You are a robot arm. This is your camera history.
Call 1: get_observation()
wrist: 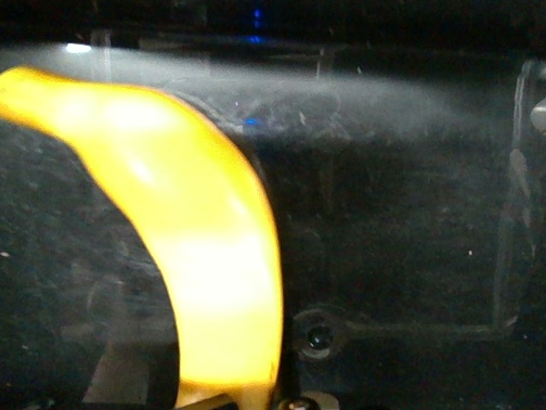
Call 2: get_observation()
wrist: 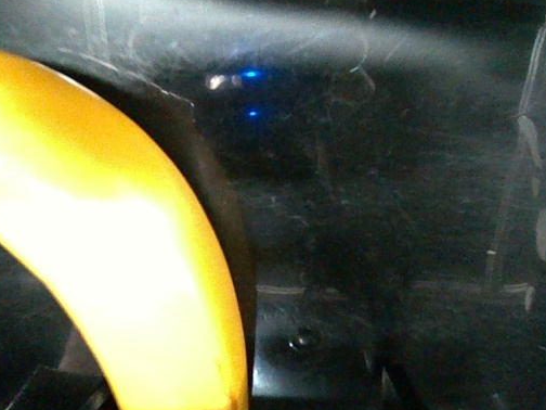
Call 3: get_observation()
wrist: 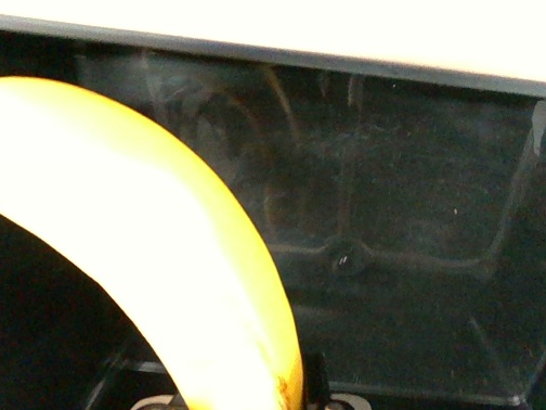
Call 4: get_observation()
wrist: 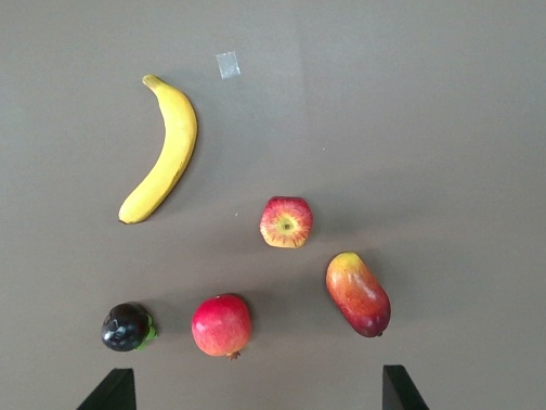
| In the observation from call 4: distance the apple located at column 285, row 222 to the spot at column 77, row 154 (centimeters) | 28.9 |
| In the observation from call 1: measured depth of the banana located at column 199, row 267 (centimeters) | 12.8 |
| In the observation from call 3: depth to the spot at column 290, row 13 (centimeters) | 17.6 |
